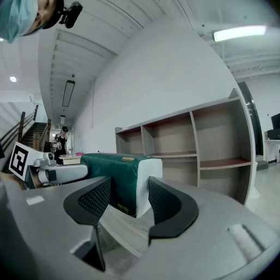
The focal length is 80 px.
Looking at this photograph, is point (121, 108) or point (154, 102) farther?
point (121, 108)

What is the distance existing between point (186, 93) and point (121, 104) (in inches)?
26.41

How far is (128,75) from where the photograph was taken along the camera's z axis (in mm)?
824

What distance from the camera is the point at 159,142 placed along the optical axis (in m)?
0.61

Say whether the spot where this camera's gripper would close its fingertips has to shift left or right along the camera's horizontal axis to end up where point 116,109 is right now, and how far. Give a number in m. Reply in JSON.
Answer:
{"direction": "left", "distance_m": 0.261}

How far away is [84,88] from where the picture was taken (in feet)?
5.74

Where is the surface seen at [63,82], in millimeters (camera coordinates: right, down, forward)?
(-1875, -1452, 1277)

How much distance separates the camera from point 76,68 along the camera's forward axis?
1102 mm

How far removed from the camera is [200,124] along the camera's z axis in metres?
0.44

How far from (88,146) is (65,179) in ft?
5.77

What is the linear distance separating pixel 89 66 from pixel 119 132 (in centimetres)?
179.5

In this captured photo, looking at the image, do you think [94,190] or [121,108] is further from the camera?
[121,108]

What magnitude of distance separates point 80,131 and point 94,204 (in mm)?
2746

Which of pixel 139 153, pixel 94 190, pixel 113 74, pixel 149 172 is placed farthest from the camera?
pixel 113 74

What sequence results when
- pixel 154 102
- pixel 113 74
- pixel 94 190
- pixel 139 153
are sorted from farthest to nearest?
pixel 113 74, pixel 139 153, pixel 154 102, pixel 94 190

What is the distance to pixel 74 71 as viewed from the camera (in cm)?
114.8

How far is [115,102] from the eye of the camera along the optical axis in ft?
3.15

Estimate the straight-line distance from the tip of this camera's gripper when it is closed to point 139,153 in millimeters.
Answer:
625

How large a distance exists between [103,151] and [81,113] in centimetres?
202.2

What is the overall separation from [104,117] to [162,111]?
89.1cm

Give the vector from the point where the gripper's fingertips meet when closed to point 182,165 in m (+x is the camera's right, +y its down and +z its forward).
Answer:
(0.296, 0.114, 0.390)

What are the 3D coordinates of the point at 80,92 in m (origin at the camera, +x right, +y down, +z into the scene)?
(-1.733, -1.395, 1.838)

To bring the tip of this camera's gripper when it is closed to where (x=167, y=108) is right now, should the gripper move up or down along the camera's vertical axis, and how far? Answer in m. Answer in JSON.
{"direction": "up", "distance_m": 0.273}

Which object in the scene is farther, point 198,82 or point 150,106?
point 150,106

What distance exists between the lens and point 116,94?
960 mm

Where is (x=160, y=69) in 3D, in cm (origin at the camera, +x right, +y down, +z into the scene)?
(19.2, -60.6, 57.2)

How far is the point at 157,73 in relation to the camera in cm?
59.5
